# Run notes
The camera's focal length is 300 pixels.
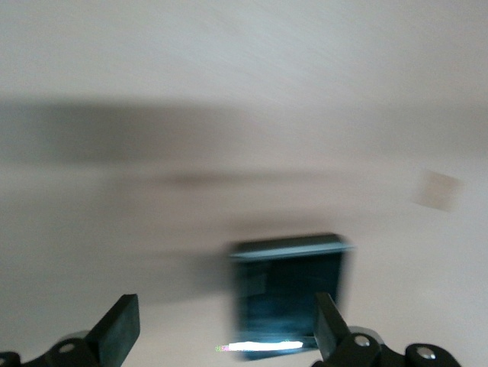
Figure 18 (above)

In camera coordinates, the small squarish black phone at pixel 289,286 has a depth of 0.19 meters.
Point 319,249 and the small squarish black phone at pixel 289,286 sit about 0.03 meters from each other.
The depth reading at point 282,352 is 0.21 meters.
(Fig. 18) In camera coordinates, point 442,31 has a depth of 0.17 meters.
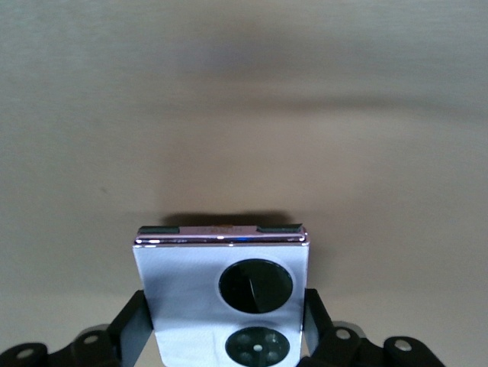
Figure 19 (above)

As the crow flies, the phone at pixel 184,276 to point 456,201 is 0.13 meters.
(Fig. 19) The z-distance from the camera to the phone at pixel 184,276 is 0.13 meters.
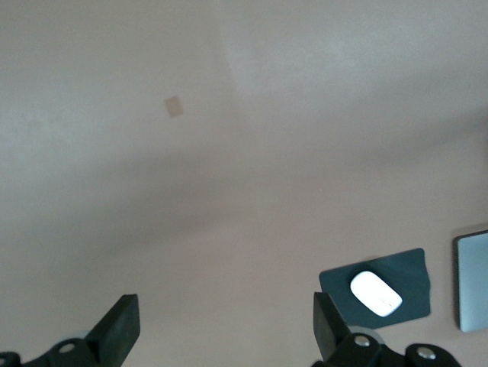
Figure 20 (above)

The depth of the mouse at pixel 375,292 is 0.55 meters.
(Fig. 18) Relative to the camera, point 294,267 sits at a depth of 0.19 meters.
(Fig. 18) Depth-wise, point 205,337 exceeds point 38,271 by 0.04 meters.
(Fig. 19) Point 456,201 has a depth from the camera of 0.13 meters.
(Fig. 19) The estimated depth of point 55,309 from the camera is 0.18 meters.
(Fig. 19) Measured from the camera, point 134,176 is 0.13 meters away.
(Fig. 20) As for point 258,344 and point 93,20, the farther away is point 258,344.
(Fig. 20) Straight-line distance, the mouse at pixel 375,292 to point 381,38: 0.44 meters.
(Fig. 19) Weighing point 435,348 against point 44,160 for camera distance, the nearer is point 44,160.
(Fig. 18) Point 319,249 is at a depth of 0.19 meters.
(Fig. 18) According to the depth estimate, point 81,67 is 0.14 meters from the camera.
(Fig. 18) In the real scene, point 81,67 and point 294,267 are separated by 0.16 meters, point to point.
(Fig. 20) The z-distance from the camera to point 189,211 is 0.52 meters.
